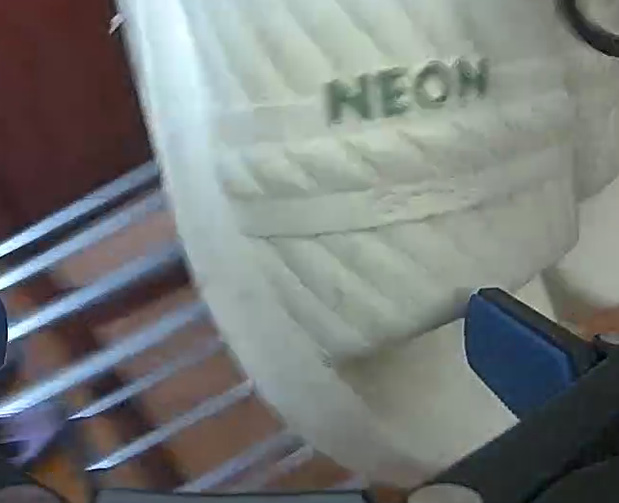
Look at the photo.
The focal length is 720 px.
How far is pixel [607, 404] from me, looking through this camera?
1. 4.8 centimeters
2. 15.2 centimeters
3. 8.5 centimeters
3. 8.5 centimeters
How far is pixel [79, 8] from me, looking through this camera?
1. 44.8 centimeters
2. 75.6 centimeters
1. 44.8 centimeters
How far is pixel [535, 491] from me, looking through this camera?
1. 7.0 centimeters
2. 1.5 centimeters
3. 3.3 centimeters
1. 7.0 centimeters
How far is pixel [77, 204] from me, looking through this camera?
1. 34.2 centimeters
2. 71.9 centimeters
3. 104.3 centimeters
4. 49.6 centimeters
4. 49.6 centimeters
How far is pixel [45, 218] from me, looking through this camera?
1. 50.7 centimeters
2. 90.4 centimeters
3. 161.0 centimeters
1. 50.7 centimeters
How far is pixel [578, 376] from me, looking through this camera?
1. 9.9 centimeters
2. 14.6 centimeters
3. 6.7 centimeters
1. 9.9 centimeters
